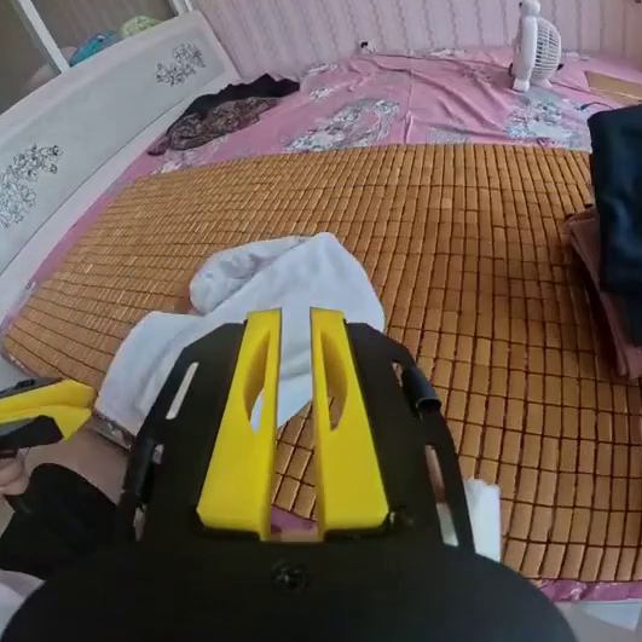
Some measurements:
Report the depth value at pixel (307, 200). Measure in centimetres. -> Roughly 71.0 cm.
For pixel (9, 221) and pixel (491, 368), which is farther from the camera? -> Pixel (9, 221).
Which of pixel (48, 109) or pixel (287, 567) is the shorter distance from the camera? -> Pixel (287, 567).
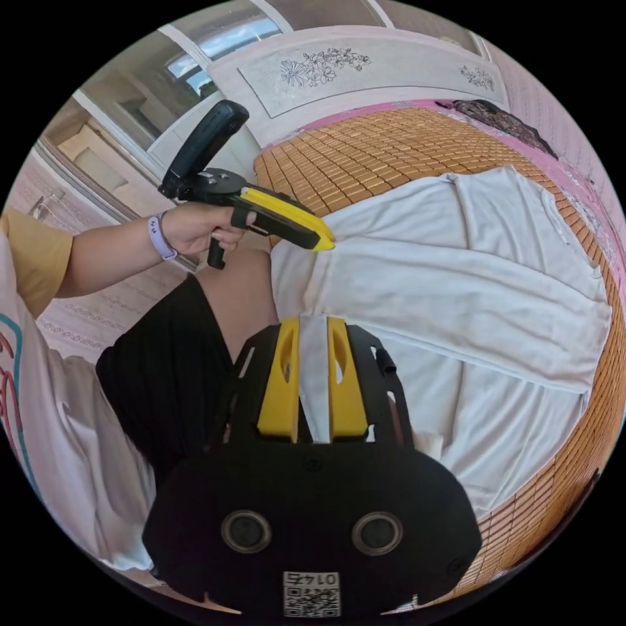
Report the depth value at pixel (316, 278). Measure in centimetres. -> Roughly 20.1 cm.
For pixel (441, 272) and pixel (359, 248), which is farther from the camera? -> Pixel (359, 248).
Which of pixel (233, 235) or pixel (289, 414) is the shorter distance from the camera? -> Pixel (289, 414).
